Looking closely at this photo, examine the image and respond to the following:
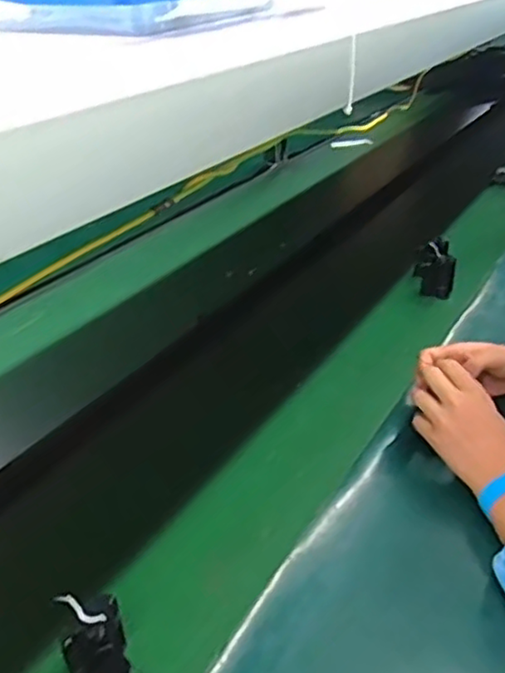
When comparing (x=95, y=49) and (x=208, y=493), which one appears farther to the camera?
(x=208, y=493)

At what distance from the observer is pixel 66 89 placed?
0.441 meters

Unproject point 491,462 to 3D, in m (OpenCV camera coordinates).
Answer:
(0.246, 0.129, 0.676)

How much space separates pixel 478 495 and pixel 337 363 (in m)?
0.302

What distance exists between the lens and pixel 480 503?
0.669 metres

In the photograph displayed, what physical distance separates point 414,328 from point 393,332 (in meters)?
0.050

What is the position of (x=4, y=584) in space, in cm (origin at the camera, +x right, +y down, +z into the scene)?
(-26.2, 26.1, 71.3)

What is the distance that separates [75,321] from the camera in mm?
1120

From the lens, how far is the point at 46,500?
29.36 inches

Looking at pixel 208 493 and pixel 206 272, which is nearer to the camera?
pixel 208 493

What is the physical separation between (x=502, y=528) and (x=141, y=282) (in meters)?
0.819

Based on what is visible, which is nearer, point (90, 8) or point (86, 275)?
point (90, 8)

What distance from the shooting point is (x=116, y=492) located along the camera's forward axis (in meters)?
0.768

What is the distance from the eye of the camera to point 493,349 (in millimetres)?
785

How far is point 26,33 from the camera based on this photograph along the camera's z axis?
0.521m

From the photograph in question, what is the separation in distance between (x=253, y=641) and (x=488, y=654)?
7.95 inches

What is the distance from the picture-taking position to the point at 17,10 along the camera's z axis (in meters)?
0.524

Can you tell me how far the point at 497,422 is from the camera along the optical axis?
69.6 cm

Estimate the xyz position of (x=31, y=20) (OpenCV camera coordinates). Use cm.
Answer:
(-17.7, -25.4, 51.5)

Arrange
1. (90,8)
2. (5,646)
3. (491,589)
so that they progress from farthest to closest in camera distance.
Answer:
(5,646), (491,589), (90,8)

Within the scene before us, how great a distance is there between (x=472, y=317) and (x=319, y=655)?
0.597 m

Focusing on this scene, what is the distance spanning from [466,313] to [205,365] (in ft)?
1.449

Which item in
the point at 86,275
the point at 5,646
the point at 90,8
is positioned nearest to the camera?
the point at 90,8
